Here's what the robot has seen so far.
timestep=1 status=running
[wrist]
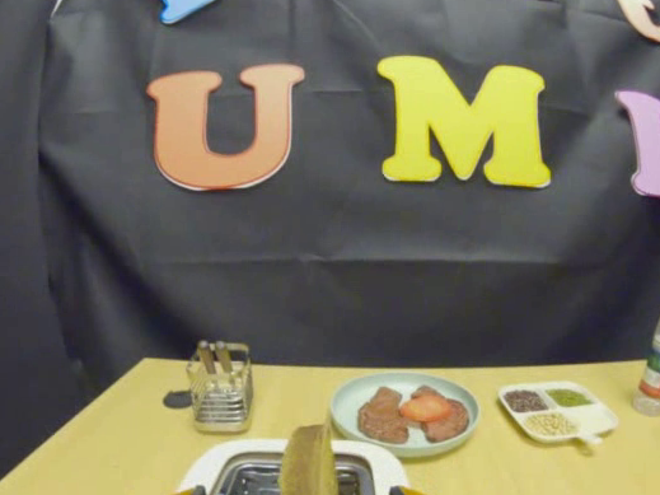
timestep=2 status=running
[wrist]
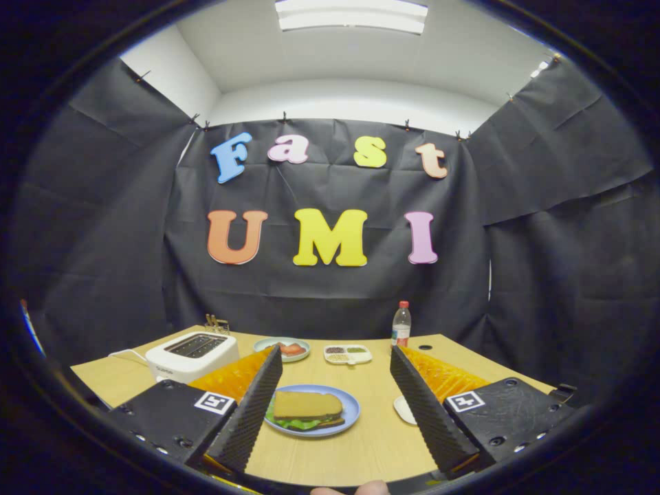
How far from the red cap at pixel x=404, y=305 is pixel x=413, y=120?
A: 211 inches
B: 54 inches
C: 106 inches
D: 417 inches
B

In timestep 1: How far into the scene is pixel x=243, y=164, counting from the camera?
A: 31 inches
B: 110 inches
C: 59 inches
A

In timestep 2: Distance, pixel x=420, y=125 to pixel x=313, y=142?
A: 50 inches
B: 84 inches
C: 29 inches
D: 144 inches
C

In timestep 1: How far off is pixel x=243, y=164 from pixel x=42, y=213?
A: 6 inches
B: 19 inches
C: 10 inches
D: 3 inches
B

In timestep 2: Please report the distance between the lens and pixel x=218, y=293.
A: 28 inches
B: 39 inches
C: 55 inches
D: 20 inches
B

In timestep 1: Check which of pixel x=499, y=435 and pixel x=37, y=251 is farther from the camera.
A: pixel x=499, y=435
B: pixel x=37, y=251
B

